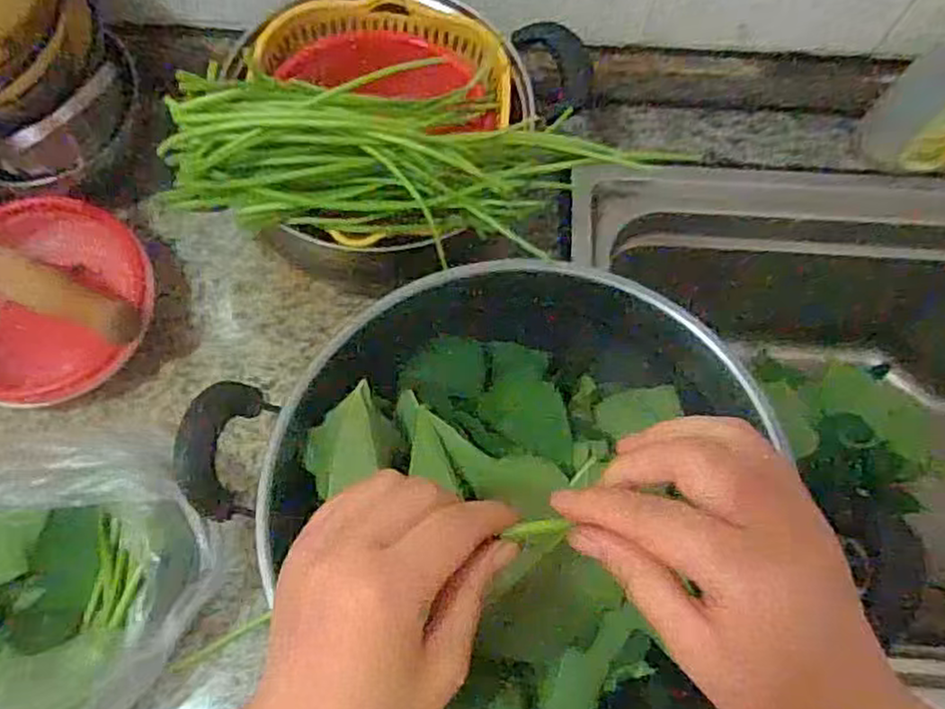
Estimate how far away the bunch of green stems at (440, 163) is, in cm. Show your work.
Opposite edges: (168, 117), (656, 160)
Real span: about 33.3 cm
Span in pixels = sqrt((656 - 168)^2 + (160 - 117)^2) = 490 px
Focal length: about 720 px
Distance = focal length * real span / span in pixels = 720 * 33.3 / 490 = 48.9 cm
